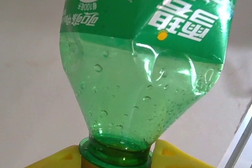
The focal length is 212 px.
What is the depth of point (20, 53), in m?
0.214
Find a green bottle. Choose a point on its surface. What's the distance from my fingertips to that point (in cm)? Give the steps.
Where the fingertips would meet: pixel (115, 157), depth ~ 9.4 cm
Green bottle: pixel (144, 57), depth ~ 6.1 cm
Forward = object depth - fingertip depth = 6.1 - 9.4 = -3.3 cm
Right of the fingertips ~ 0.8 cm
Down from the fingertips ~ -4.1 cm
Total distance = sqrt(forward**2 + right**2 + down**2) = sqrt((-3.3)**2 + 0.8**2 + (-4.1)**2) = 5.3 cm
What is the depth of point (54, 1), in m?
0.226
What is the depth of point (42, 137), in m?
0.210
